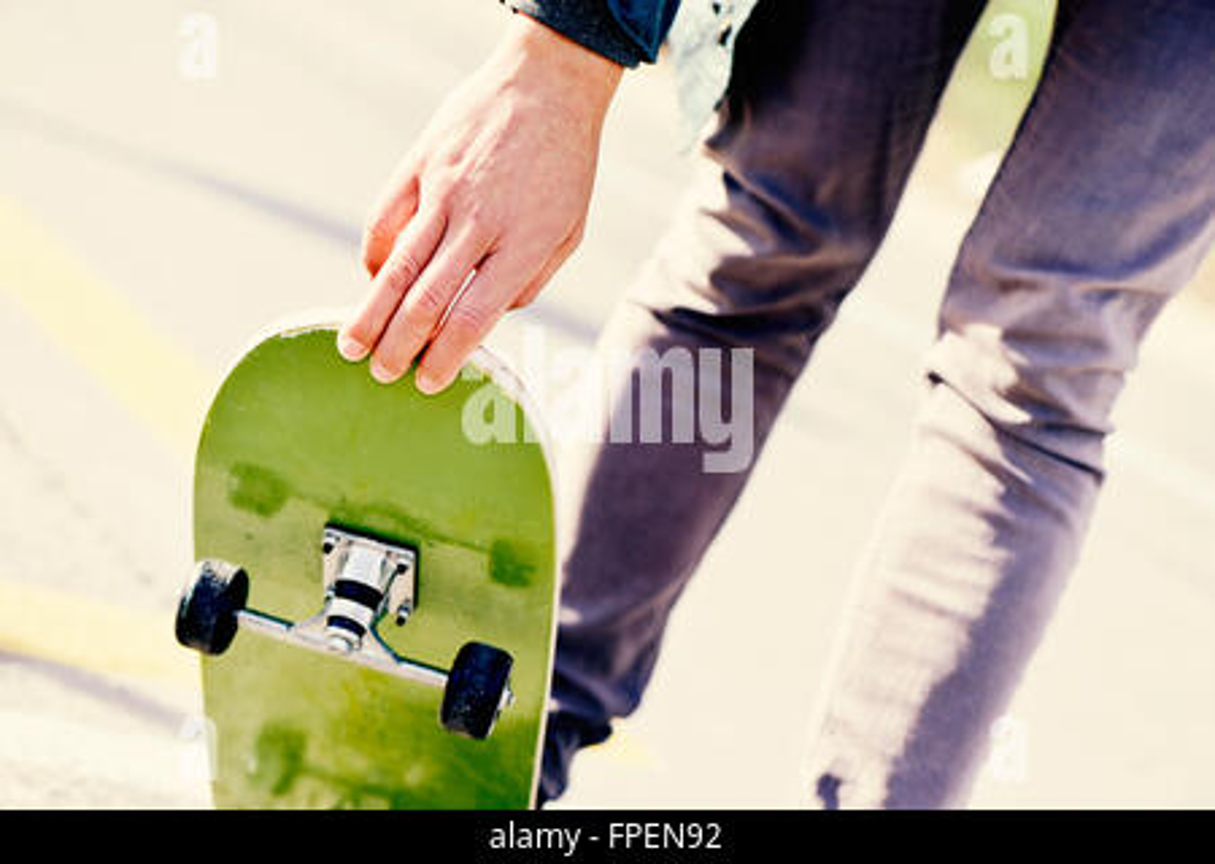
So is the skateboard truck at [352, 625] further from the camera than 200 cm, would you say?
no

Of the skateboard at [371, 584] and pixel [58, 463], which has the smaller depth?
skateboard at [371, 584]

Please tell me the depth of pixel [770, 325] as seen from the camera. In cm, please.
109.5

